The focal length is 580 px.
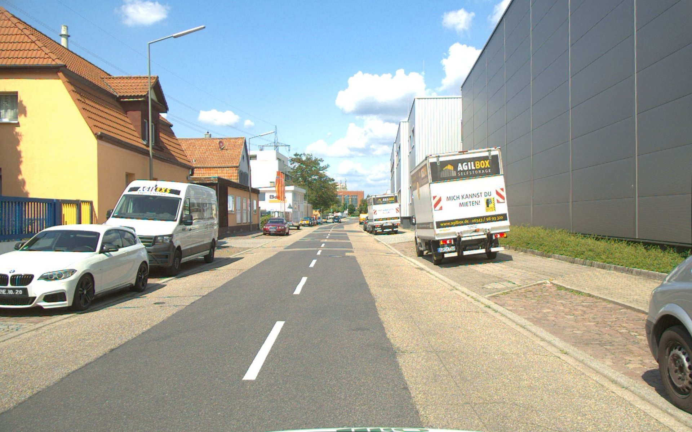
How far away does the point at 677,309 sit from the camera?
473 centimetres

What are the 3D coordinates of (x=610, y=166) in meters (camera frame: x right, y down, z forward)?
(7.35, -1.24, 16.53)

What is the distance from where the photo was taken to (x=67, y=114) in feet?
64.6

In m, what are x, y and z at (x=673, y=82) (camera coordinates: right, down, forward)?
(7.22, -2.78, 13.05)

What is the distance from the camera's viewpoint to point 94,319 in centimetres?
918

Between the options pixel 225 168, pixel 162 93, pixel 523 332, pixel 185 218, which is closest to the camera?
pixel 523 332

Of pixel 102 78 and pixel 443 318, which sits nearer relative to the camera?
pixel 443 318

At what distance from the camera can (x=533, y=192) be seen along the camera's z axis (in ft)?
81.2

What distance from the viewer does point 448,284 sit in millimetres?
13944

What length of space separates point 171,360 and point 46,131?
16.3 metres

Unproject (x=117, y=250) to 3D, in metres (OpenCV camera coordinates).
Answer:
(-4.45, 0.68, 11.06)

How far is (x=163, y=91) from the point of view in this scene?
2663 cm

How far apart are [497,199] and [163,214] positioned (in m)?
9.75

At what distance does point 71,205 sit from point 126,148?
14.7ft

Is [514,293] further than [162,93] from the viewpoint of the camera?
No

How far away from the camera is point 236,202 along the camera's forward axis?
159 feet

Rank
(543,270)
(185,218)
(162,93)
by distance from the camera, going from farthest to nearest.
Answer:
(162,93) → (185,218) → (543,270)

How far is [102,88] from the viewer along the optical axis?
2322cm

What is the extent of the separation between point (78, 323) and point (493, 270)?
34.5ft

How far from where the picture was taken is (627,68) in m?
15.4

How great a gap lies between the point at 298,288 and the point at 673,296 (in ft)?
27.5

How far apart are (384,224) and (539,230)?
89.2 feet

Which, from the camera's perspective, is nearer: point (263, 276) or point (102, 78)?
point (263, 276)
